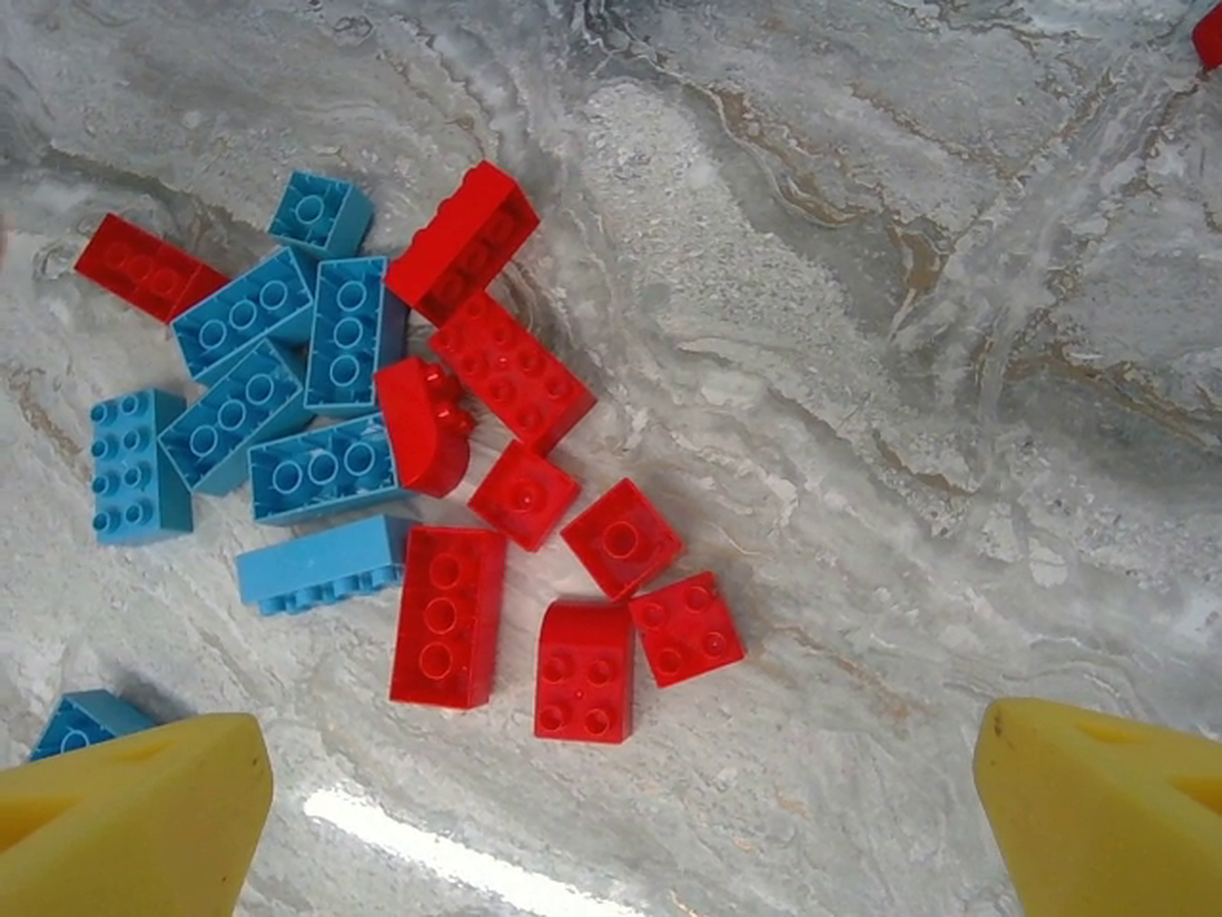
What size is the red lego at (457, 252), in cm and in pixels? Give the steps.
True span ≈ 6.2 cm
Opposite edges: (413, 306), (516, 183)
Apparent span = sqrt((516 - 413)^2 + (306 - 183)^2) = 160 px
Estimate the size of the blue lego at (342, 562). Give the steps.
True span ≈ 6.5 cm
Opposite edges: (241, 591), (403, 545)
Apparent span = sqrt((403 - 241)^2 + (591 - 545)^2) = 168 px
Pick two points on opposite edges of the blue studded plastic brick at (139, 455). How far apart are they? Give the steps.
True span ≈ 6.4 cm
Opposite edges: (138, 392), (142, 543)
Apparent span = sqrt((142 - 138)^2 + (543 - 392)^2) = 151 px
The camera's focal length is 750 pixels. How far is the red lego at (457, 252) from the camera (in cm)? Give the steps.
Distance from the camera = focal length * true span / apparent span = 750 * 6.2 / 160 = 29.1 cm
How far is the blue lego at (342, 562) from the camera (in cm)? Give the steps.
Distance from the camera = focal length * true span / apparent span = 750 * 6.5 / 168 = 29.0 cm
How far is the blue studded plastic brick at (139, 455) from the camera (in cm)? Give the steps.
Distance from the camera = focal length * true span / apparent span = 750 * 6.4 / 151 = 31.8 cm
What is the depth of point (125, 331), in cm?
35.5
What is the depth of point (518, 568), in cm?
29.1
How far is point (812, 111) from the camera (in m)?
0.302
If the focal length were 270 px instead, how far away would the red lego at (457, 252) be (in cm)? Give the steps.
Distance from the camera = focal length * true span / apparent span = 270 * 6.2 / 160 = 10.5 cm
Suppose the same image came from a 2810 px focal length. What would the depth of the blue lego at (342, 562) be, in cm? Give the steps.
Distance from the camera = focal length * true span / apparent span = 2810 * 6.5 / 168 = 108.7 cm
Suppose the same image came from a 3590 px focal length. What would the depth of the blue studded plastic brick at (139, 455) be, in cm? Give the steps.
Distance from the camera = focal length * true span / apparent span = 3590 * 6.4 / 151 = 152.2 cm
